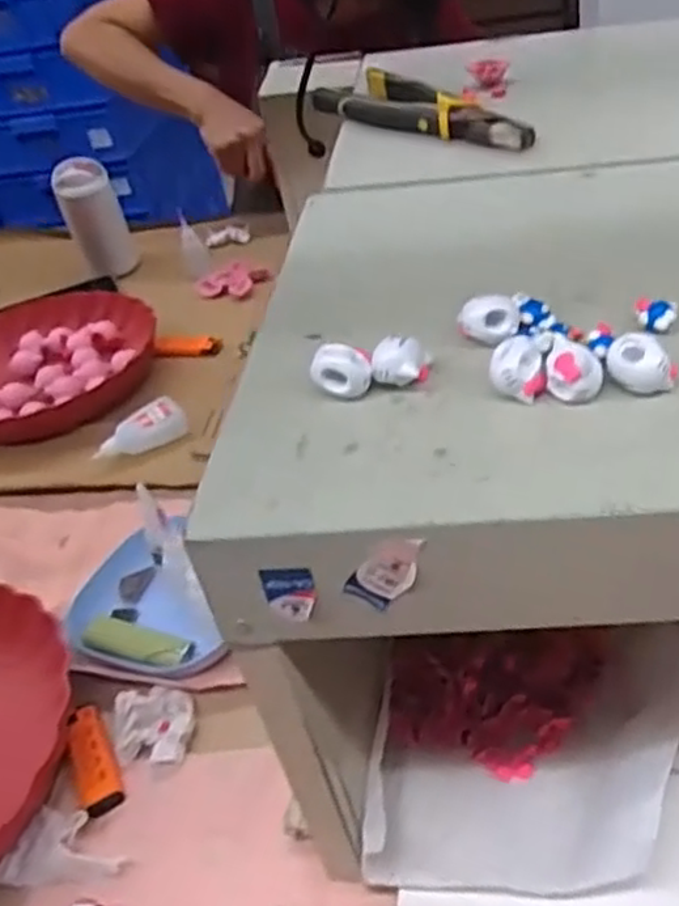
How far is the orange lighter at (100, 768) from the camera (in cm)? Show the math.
Edge pixels: (78, 707), (107, 813)
True size parallel to the image plane ≈ 6.9 cm
Size in the image = √((107 - 78)² + (813 - 707)²) = 110 px
Focal length ≈ 840 px
Depth = focal length · true size / size in the image = 840 · 6.9 / 110 = 52.7 cm
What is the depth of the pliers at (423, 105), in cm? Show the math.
Edge pixels: (315, 88), (535, 144)
True size parallel to the image plane ≈ 16.5 cm
Size in the image = √((535 - 315)² + (144 - 88)²) = 227 px
Depth = focal length · true size / size in the image = 840 · 16.5 / 227 = 61.1 cm
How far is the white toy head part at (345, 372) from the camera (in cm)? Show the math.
Edge pixels: (309, 373), (373, 373)
True size parallel to the image plane ≈ 2.7 cm
Size in the image = 373 - 309 = 64 px
Depth = focal length · true size / size in the image = 840 · 2.7 / 64 = 35.4 cm
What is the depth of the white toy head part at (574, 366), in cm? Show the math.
Edge pixels: (564, 336), (564, 403)
True size parallel to the image plane ≈ 2.7 cm
Size in the image = 403 - 336 = 67 px
Depth = focal length · true size / size in the image = 840 · 2.7 / 67 = 33.9 cm
